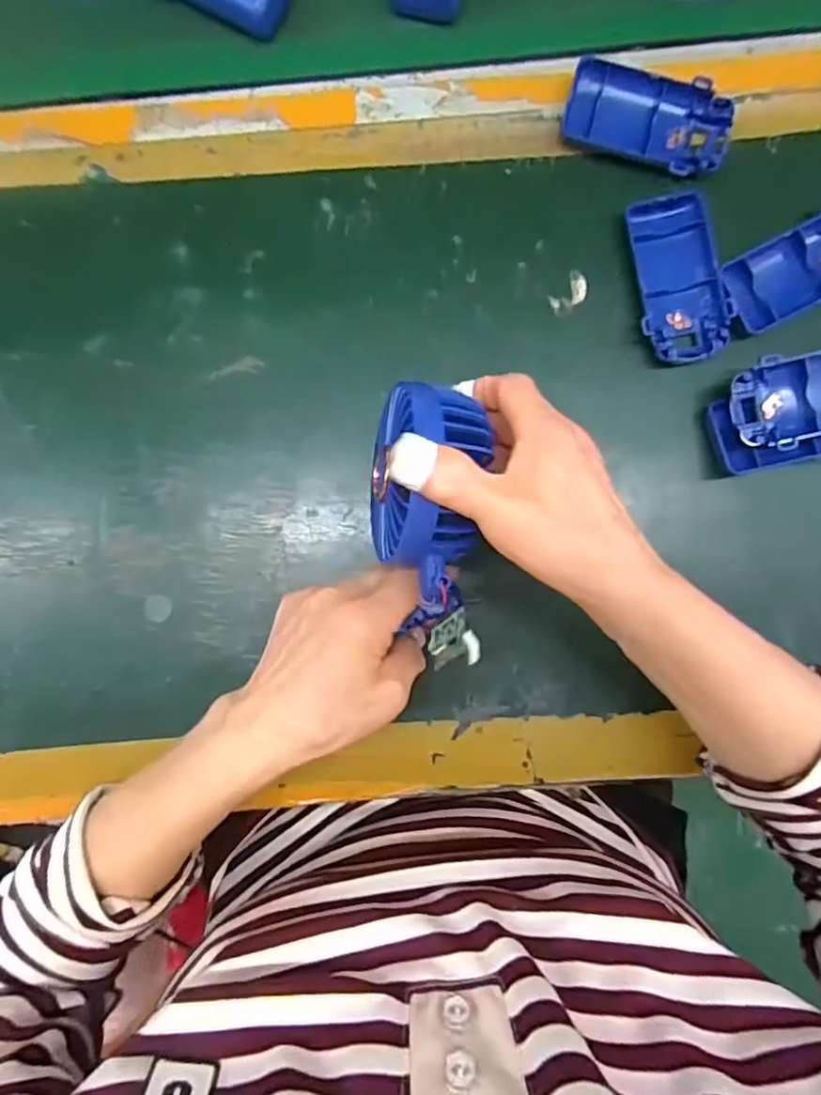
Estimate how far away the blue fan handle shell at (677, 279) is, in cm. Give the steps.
Opposite edges: (657, 197), (695, 362)
True span ≈ 9.8 cm
Span in pixels = √((695 - 657)² + (362 - 197)²) = 169 px
Focal length ≈ 590 px
Depth = focal length · true span / span in pixels = 590 · 9.8 / 169 = 34.2 cm
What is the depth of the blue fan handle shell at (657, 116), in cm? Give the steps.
Opposite edges: (568, 94), (728, 141)
True span ≈ 9.7 cm
Span in pixels = √((728 - 568)² + (141 - 94)²) = 167 px
Depth = focal length · true span / span in pixels = 590 · 9.7 / 167 = 34.3 cm
